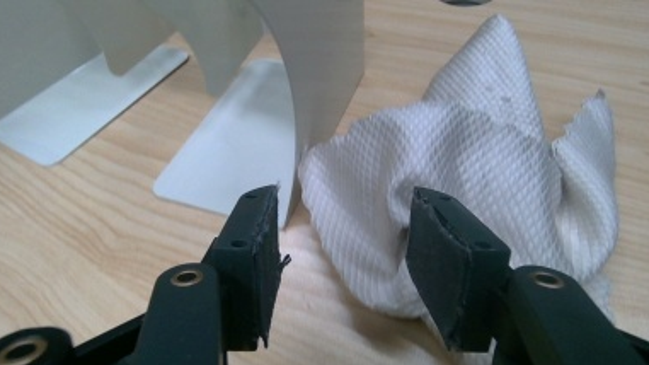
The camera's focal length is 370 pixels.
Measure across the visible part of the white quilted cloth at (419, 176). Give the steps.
Physical size ≈ 14.3 cm
Edges: (304, 188), (614, 157)
Size in the image = √((614 - 304)² + (188 - 157)²) = 312 px
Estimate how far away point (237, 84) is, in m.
0.264
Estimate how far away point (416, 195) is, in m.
0.104
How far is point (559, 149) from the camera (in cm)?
15.9
